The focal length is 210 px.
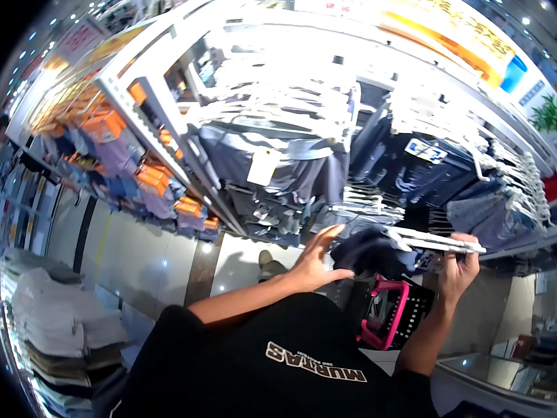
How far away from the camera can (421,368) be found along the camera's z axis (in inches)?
10.87

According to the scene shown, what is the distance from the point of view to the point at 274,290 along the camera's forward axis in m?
0.39

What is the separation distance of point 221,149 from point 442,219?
0.88m

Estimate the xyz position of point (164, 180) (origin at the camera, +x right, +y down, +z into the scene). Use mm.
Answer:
(-363, -93, 605)

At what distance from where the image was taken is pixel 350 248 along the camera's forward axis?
1.233 feet

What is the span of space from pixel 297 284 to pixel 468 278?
322 millimetres

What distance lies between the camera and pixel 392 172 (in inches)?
20.38

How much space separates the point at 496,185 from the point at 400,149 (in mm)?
317

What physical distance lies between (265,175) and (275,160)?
4.4 centimetres

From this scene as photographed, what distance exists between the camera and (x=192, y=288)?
158.2cm

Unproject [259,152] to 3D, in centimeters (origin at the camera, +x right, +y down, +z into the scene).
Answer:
(-3.8, -11.2, 40.9)

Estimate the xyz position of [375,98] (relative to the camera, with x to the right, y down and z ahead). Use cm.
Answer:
(24.2, -29.3, 45.8)

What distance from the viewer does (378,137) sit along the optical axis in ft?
1.44

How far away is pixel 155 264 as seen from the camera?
5.535 feet

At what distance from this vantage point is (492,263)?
1.52m

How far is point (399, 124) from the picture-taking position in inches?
13.91
